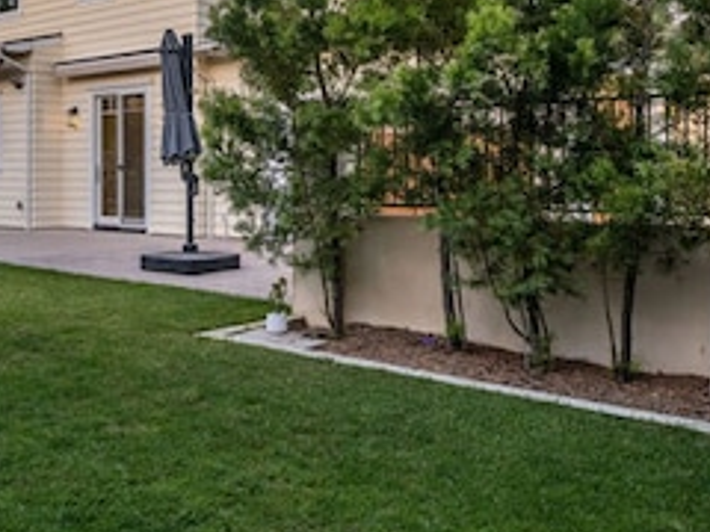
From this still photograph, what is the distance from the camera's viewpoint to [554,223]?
5.17m

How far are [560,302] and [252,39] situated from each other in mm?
2708

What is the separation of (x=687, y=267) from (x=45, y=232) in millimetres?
11282

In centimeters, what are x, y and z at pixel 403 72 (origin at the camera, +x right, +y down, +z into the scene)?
(27, -115, 508)

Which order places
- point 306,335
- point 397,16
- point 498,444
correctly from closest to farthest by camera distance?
point 498,444 → point 397,16 → point 306,335

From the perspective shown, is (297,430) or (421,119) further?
(421,119)

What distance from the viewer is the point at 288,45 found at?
5.81 m

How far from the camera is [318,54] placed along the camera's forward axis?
594cm

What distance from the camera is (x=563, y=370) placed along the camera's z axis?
563 centimetres

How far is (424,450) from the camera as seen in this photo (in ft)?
13.1

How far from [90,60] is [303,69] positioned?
8.65 meters

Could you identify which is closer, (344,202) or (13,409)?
(13,409)

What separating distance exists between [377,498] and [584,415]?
1605 millimetres

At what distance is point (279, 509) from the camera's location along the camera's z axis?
10.7 feet

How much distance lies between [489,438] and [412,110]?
6.55 feet

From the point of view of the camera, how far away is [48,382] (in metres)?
4.81

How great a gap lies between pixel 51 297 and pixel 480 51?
4581 millimetres

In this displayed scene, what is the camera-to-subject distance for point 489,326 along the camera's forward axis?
6067 millimetres

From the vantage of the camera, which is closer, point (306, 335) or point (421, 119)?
point (421, 119)

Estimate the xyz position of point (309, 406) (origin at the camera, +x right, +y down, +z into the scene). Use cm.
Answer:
(-25, 70, 458)

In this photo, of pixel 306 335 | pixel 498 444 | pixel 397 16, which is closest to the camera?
pixel 498 444

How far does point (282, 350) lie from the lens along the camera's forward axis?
589 centimetres

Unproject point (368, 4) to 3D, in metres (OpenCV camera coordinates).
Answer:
(0.07, -1.65, 5.37)
